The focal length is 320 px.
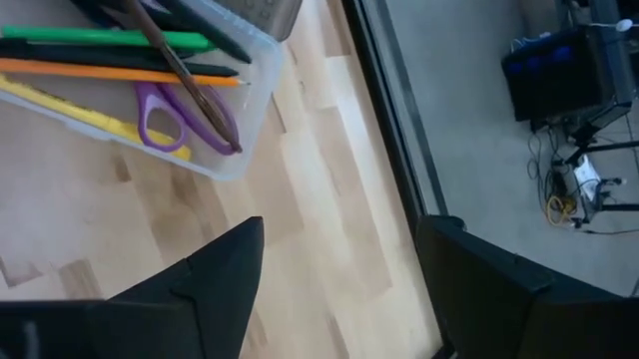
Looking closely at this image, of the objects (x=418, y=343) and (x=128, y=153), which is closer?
(x=128, y=153)

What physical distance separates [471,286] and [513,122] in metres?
2.644

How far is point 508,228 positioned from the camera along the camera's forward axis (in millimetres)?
2154

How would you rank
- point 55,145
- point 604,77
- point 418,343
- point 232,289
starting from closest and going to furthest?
point 232,289
point 55,145
point 418,343
point 604,77

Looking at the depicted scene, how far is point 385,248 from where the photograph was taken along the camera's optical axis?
0.394m

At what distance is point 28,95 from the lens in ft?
0.719

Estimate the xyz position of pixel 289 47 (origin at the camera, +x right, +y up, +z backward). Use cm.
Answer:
(-3.1, 14.0, -33.9)

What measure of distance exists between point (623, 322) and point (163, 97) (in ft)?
0.908

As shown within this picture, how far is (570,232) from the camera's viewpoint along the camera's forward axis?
264.1 centimetres

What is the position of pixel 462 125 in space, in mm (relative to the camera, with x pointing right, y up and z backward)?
(881, 339, -1974)

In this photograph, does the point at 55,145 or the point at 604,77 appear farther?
the point at 604,77

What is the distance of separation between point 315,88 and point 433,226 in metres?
0.282

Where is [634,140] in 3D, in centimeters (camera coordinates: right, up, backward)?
(272.7, 34.9, -277.4)

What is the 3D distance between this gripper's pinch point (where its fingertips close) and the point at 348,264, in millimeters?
264

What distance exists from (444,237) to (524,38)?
3.095 meters

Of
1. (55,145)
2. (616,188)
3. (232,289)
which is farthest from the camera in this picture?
(616,188)

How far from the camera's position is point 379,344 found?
377 millimetres

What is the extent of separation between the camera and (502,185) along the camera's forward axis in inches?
84.98

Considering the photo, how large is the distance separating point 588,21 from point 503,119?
0.700m

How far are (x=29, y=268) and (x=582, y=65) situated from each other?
2613 millimetres

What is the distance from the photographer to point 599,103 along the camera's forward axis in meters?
1.937

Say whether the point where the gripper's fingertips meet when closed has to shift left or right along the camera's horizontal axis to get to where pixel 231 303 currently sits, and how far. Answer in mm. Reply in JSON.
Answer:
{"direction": "left", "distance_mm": 30}

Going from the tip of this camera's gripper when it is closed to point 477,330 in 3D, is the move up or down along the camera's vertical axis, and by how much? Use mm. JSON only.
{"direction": "down", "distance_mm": 18}

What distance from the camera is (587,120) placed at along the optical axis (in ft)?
8.474

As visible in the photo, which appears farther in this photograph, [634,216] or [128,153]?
[634,216]

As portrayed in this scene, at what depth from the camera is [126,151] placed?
9.94 inches

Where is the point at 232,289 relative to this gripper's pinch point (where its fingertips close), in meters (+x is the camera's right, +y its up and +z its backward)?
(-0.030, -0.006, 0.035)
